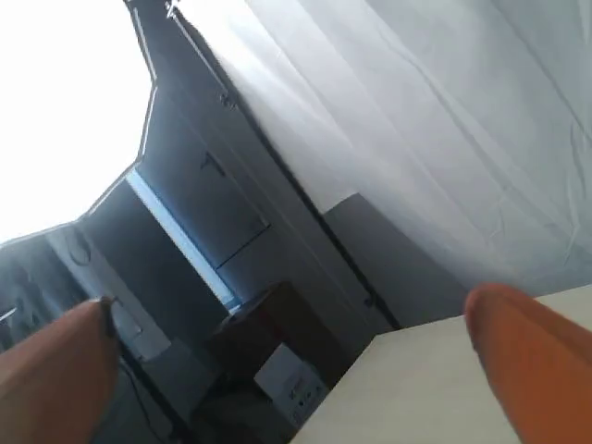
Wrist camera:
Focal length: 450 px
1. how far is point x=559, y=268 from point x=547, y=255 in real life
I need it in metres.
0.030 m.
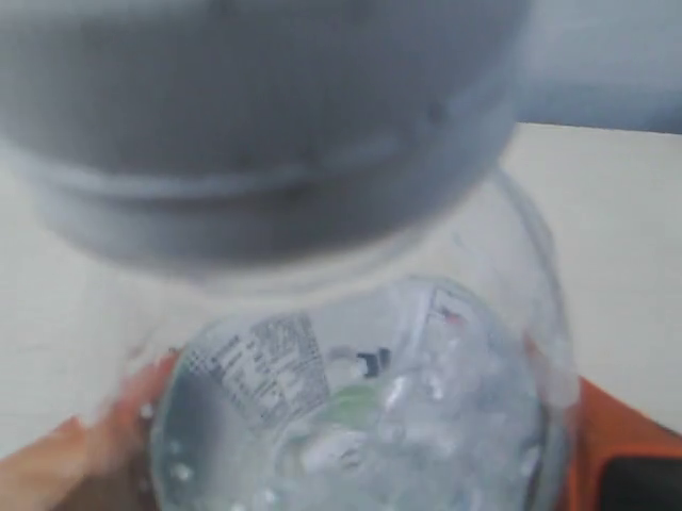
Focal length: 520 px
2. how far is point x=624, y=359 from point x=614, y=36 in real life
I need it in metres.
0.337 m.
